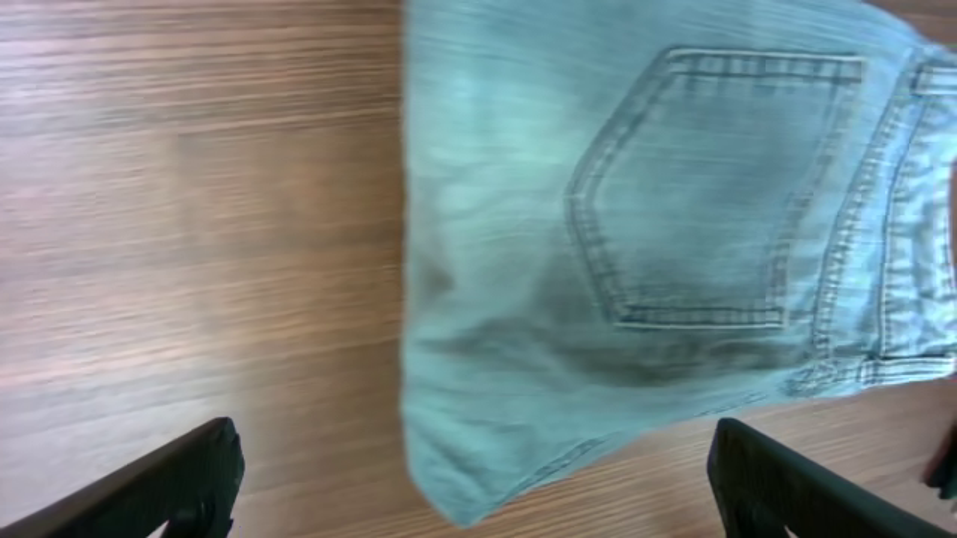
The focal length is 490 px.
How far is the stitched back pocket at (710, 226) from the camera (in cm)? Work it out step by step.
Actual size ≈ 14.2 cm
Edge pixels: (706, 325), (719, 51)
Apparent size = √((719 - 706)² + (325 - 51)²) = 274 px
Distance from the camera = focal length · actual size / apparent size = 490 · 14.2 / 274 = 25.4 cm
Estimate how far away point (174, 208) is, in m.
0.185
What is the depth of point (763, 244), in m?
0.267
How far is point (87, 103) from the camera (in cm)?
16.4
